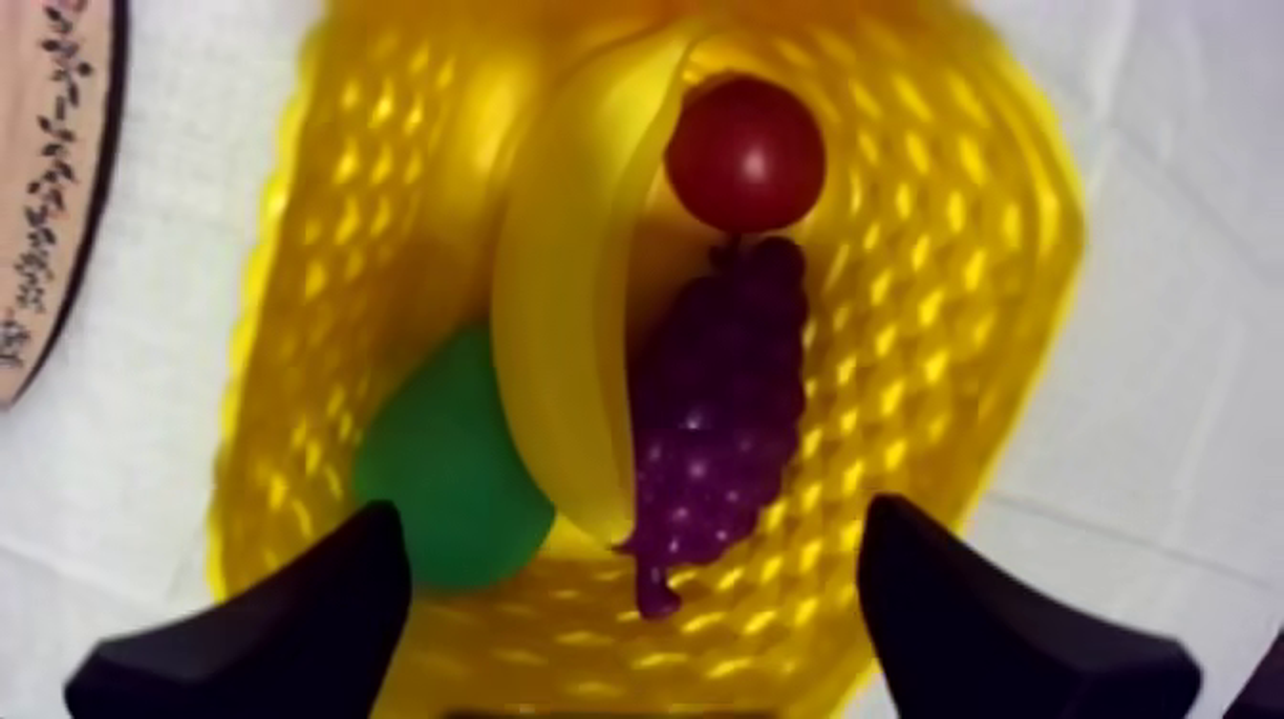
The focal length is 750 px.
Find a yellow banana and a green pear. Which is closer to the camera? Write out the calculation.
Yellow banana: at (562, 314), depth ≈ 17.4 cm
Green pear: at (442, 469), depth ≈ 19.9 cm
Comparison: 17.4 < 19.9
Closer: yellow banana
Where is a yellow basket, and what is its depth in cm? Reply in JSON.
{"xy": [958, 287], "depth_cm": 20.1}
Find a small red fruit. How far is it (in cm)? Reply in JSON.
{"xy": [746, 155], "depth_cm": 19.8}
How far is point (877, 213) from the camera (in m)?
0.224
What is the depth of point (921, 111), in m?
0.183
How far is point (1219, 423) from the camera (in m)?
0.325
